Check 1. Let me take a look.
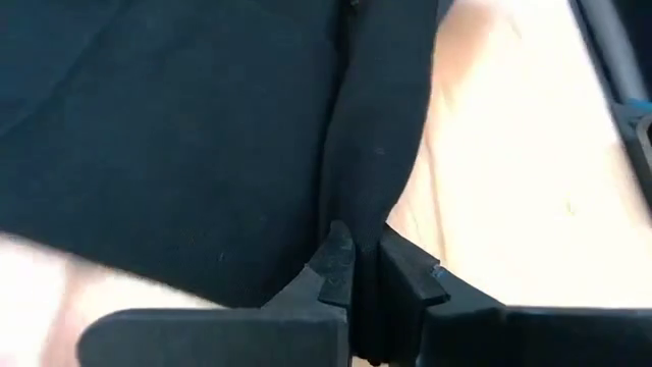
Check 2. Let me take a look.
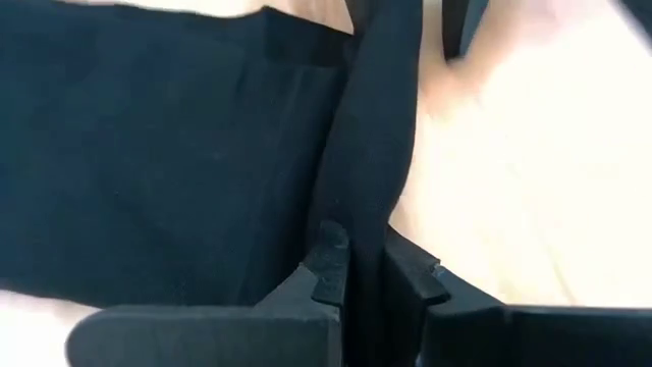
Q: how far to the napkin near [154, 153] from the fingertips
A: Approx. 7.7 cm
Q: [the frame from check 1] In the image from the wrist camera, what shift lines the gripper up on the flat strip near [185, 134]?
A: Left 5.8 cm, then up 3.5 cm
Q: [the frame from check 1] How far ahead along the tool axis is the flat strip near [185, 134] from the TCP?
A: Approx. 1.1 cm
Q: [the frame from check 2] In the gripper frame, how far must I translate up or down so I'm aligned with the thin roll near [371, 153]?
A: Up 3.0 cm
